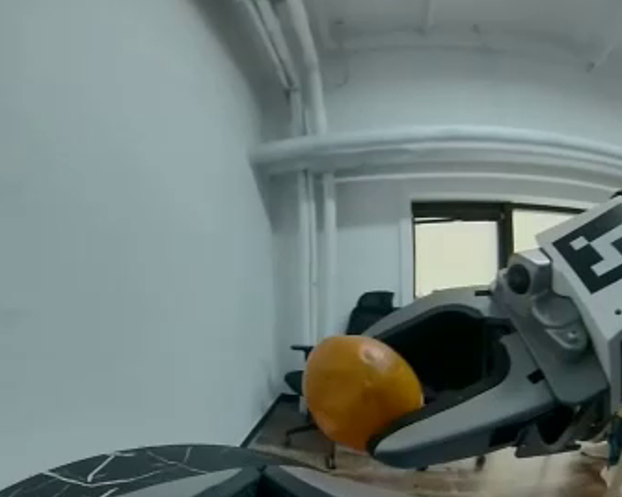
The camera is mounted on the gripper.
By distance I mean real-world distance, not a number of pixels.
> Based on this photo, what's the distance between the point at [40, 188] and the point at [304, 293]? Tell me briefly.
Around 179.0cm.
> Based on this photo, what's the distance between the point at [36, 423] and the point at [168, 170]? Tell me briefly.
Around 100.5cm.
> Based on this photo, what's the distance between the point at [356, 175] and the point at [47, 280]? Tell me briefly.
Around 221.9cm.
